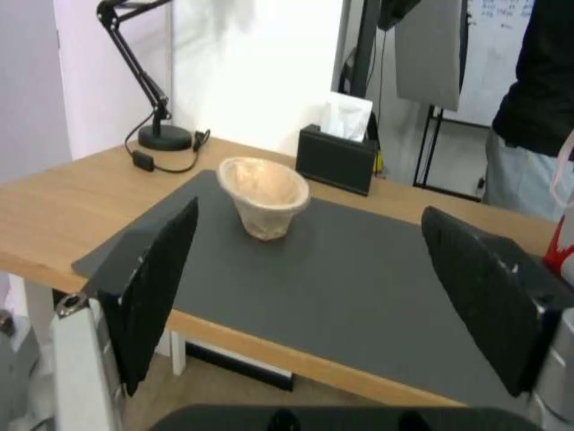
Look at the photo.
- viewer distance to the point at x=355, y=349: 332 mm
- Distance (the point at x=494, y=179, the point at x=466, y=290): 1394 mm
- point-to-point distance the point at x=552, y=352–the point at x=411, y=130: 3304 mm
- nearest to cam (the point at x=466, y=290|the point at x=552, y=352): the point at x=552, y=352
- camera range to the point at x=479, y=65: 2377 mm
